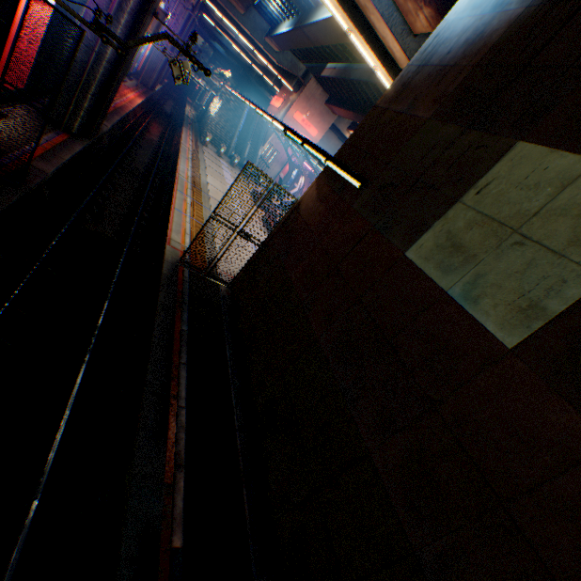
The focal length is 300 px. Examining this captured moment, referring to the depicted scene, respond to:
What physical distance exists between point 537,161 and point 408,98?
535cm

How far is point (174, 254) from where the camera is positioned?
12469mm

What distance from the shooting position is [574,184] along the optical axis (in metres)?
4.96

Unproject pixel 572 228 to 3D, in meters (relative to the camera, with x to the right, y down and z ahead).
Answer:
(4.36, -0.96, 4.73)

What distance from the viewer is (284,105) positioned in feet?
153

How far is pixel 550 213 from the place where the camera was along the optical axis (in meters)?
5.05

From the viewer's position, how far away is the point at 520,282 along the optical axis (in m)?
4.95

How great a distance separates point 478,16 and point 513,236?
25.0 feet

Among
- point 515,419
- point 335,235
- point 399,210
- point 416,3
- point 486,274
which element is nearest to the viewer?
point 515,419

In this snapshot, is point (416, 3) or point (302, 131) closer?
point (416, 3)

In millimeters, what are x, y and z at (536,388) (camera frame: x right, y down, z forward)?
(3429, 1368, 4248)

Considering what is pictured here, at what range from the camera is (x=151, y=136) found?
1106 inches

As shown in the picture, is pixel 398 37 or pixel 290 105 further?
pixel 290 105

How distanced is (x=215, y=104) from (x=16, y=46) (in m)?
37.3

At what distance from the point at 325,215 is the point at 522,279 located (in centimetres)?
628

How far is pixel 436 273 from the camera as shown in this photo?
616 centimetres

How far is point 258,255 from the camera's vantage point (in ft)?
42.2

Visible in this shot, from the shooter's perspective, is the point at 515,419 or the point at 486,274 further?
the point at 486,274

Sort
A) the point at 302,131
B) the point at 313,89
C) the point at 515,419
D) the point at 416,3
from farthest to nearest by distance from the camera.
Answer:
the point at 302,131 → the point at 313,89 → the point at 416,3 → the point at 515,419

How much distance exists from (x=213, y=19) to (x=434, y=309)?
2437 inches

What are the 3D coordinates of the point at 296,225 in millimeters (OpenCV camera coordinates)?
(218, -2491, 11415)

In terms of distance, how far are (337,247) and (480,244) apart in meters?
3.91

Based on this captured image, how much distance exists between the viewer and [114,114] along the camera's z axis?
69.5ft
